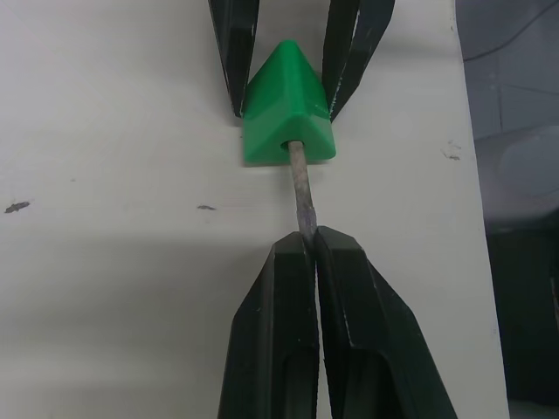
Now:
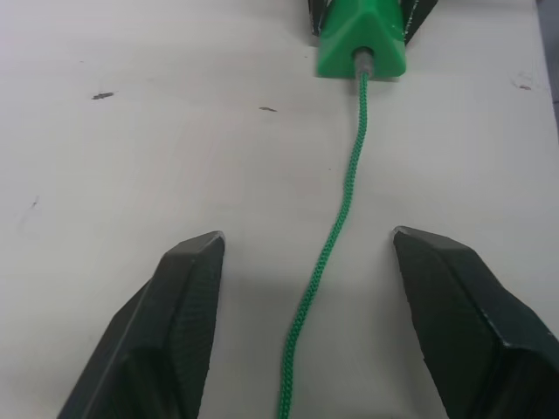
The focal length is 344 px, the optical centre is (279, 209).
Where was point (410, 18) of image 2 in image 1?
[334, 99]
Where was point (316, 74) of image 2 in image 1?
[244, 164]
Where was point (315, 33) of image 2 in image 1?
[238, 116]
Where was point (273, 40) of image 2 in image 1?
[195, 119]
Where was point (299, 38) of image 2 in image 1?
[222, 115]
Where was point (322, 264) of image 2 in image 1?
moved
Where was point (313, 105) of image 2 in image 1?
[244, 199]
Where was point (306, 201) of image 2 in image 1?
hidden
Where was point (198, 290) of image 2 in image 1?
on the gripper
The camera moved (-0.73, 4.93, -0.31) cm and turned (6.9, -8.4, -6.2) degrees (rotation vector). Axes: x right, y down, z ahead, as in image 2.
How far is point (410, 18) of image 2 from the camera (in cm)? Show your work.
Match in image 1: (334, 99)
Lens distortion: small
Corrected for the turn = (334, 99) rotated by (-6.9, 8.4, 6.2) degrees = (394, 149)
Shift in y = 149 - 18 = 131 px
Pixels from centre = 149 - 209 = -60 px
Depth = (focal length × move down - pixels from centre × move ahead) / shift = (344 × 4.93 - (-60) × (-0.31)) / 131 = (1695.92 - 18.6) / 131 = 1677.32 / 131 = 12.8 cm
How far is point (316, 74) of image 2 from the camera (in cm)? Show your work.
Match in image 1: (244, 164)
Lens distortion: small
Corrected for the turn = (244, 164) rotated by (-6.9, 8.4, 6.2) degrees = (297, 205)
Shift in y = 205 - 74 = 131 px
Pixels from centre = 205 - 209 = -4 px
Depth = (focal length × move down - pixels from centre × move ahead) / shift = (344 × 4.93 - (-4) × (-0.31)) / 131 = (1695.92 - 1.24) / 131 = 1694.68 / 131 = 12.9 cm
